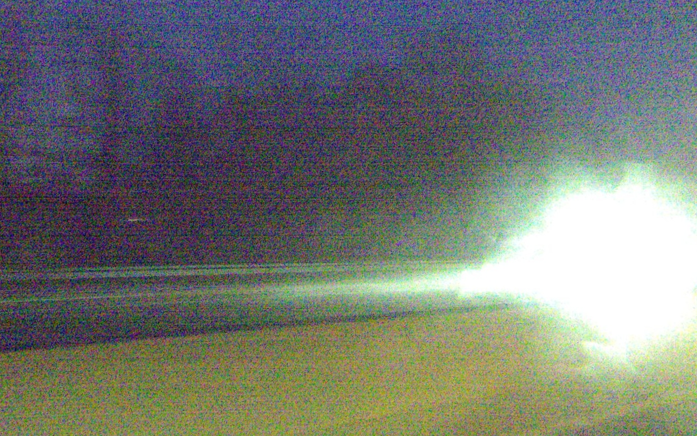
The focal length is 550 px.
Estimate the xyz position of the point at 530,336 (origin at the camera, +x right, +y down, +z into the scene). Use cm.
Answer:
(143, 91, 450)

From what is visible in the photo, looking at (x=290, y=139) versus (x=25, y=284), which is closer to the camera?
(x=25, y=284)

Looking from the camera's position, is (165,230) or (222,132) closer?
(165,230)

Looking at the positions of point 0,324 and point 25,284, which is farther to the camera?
point 25,284

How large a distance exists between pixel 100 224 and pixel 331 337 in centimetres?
3259

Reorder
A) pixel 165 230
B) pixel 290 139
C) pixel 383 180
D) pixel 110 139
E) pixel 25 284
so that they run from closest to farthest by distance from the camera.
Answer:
pixel 25 284 < pixel 165 230 < pixel 110 139 < pixel 383 180 < pixel 290 139

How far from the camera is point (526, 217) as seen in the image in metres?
63.0

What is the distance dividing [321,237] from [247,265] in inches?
406

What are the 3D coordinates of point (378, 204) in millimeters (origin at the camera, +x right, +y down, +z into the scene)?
(2572, -1187, 50426)

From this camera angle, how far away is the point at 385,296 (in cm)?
1824

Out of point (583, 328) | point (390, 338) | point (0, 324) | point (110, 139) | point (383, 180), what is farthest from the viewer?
point (383, 180)

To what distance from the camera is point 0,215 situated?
28688mm

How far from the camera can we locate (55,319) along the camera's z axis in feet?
40.2

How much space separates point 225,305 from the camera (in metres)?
15.2

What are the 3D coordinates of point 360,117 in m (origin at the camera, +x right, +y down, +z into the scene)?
(0.92, -7.87, 45.15)

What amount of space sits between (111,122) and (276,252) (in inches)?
562

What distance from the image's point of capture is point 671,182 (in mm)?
52638

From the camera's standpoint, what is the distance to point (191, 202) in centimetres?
3482

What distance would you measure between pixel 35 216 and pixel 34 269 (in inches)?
259

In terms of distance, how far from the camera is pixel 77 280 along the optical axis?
1033 inches

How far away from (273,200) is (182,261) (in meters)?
14.2

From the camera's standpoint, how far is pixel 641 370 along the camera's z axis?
5280 millimetres

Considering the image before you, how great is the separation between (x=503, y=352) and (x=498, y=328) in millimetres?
179
